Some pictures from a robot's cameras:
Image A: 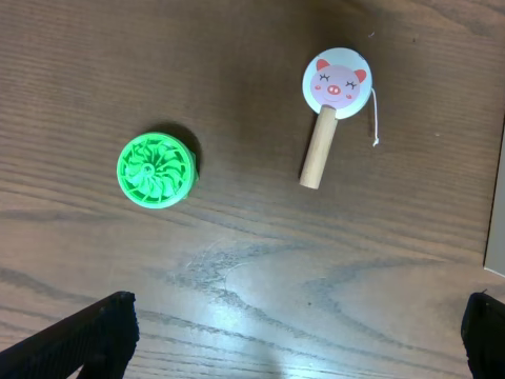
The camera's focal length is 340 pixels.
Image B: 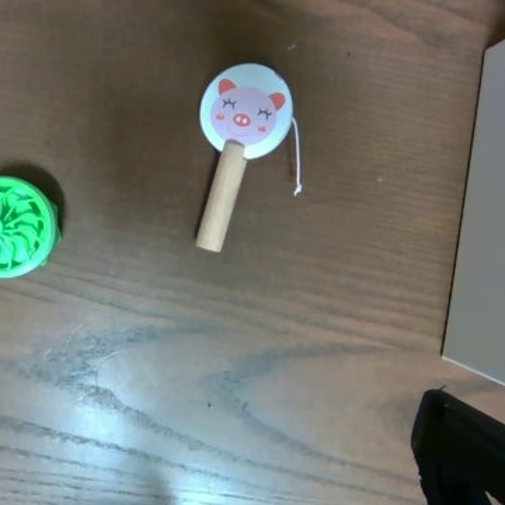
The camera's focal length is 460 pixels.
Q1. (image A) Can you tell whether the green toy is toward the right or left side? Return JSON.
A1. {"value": "left"}

